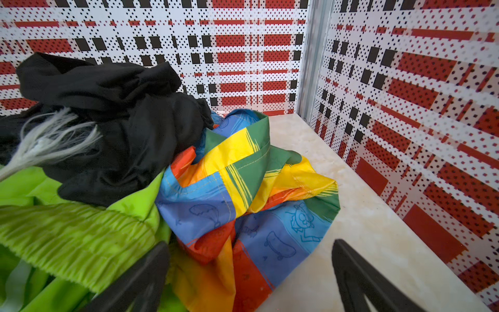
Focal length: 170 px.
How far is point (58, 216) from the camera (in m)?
0.10
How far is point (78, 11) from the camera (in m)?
0.33
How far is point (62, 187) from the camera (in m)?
0.12
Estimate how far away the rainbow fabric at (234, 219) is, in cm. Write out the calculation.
True size: about 15.9 cm
Opposite edges: (173, 162), (290, 272)
Size in the image = sqrt((290 - 173)^2 + (272 - 162)^2) = 161 px
Depth = focal length * true size / size in the image = 170 * 15.9 / 161 = 16.8 cm
